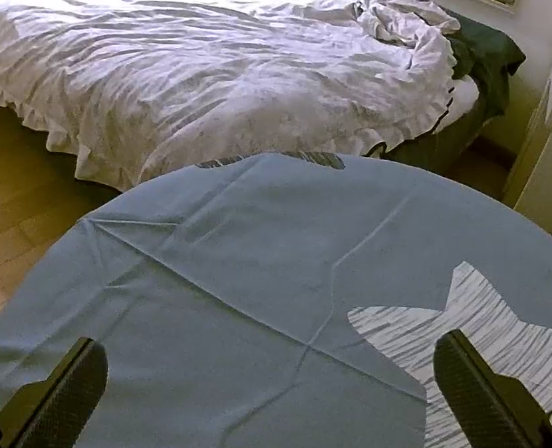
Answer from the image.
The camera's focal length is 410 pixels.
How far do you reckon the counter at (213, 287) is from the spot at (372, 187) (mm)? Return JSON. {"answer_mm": 203}
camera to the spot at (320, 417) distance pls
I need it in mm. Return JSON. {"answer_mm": 219}
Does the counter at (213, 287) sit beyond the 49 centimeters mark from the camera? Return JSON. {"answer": false}
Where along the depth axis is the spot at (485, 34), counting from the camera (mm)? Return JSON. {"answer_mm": 1421}
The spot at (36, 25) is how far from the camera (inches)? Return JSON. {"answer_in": 42.5}
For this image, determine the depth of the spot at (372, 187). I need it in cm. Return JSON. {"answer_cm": 40.2}
